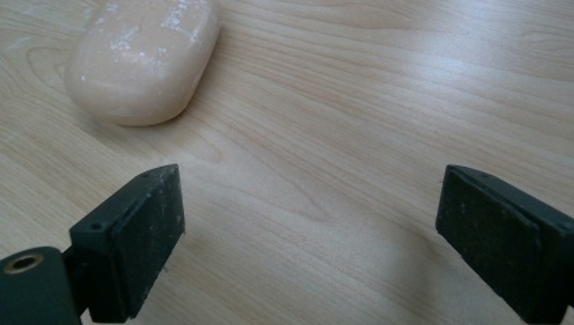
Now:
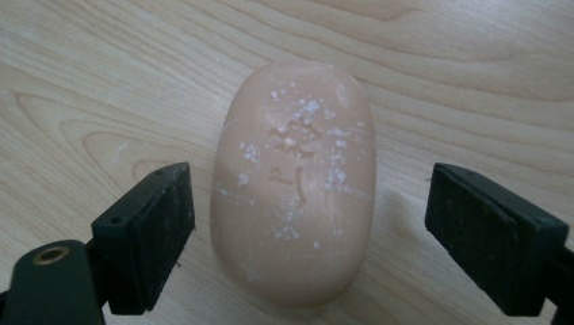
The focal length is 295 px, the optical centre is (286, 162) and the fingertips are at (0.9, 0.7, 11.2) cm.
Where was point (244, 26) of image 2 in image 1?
out of view
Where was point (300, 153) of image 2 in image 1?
[149, 8]
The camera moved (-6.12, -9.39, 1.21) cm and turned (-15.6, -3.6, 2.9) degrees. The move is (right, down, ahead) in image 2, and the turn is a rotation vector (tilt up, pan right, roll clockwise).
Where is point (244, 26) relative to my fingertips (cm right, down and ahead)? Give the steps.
Match in image 1: out of view, so can't triangulate
Depth ≈ 14.6 cm
Right of the camera = (x - centre x) · depth / focal length = (244 - 286) · 14.6 / 295 = -2.1 cm
Down from the camera = (y - centre y) · depth / focal length = (26 - 162) · 14.6 / 295 = -6.7 cm
From the fingertips = (right, down, depth) - fingertips = (-2.1, -6.7, 14.6) - (0.9, 0.7, 11.2) = (-3.0, -7.4, 3.4) cm
Would the fingertips close on that exact spot? no
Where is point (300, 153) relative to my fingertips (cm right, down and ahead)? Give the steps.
Match in image 1: (149, 8)
Lens distortion: small
Without the rotation = (149, 8) rotated by (15.6, 3.6, -2.9) degrees = (135, -98)
Shift in y = -98 - 153 = -251 px
Pixels from centre = -98 - 162 = -260 px
Depth = (focal length · move down - pixels from centre · move ahead) / shift = (295 · (-9.39) - (-260) · 1.21) / (-251) = (-2770.05 - (-314.6)) / (-251) = -2455.45 / (-251) = 9.8 cm
Right of the camera = (x - centre x) · depth / focal length = (300 - 286) · 9.8 / 295 = 0.5 cm
Down from the camera = (y - centre y) · depth / focal length = (153 - 162) · 9.8 / 295 = -0.3 cm
From the fingertips = (right, down, depth) - fingertips = (0.5, -0.3, 9.8) - (0.9, 0.7, 11.2) = (-0.4, -1.0, -1.4) cm
Would the fingertips close on that exact spot? maybe
